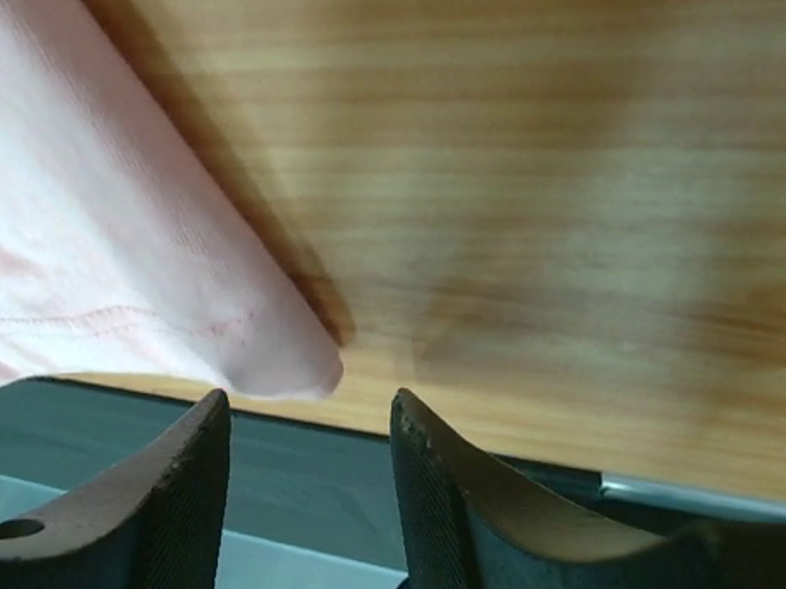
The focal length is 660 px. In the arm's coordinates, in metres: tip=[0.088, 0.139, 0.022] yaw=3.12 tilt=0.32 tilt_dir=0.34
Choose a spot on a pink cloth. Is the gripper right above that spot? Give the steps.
Pink cloth: at (0, 217)
Where the gripper would land: (313, 398)
Error right in the image ≈ -0.072 m
Error up in the image ≈ 0.032 m
Image right, in the arm's axes = (cos(yaw), sin(yaw)) = (cos(3.12), sin(3.12)) = (-1.000, 0.022)
Image up, in the arm's axes = (-sin(yaw), cos(yaw)) = (-0.022, -1.000)
Move = error right * image right + error up * image up = -0.072 * (-1.000, 0.022) + 0.032 * (-0.022, -1.000) = (0.071, -0.034) m
Goal = tip + move = (0.088, 0.139) + (0.071, -0.034) = (0.159, 0.105) m
Distance to move = sqrt(0.071^2 + (-0.034)^2) = 0.079 m
Lined up (within 0.02 m)? 0.079 >= 0.02, so no
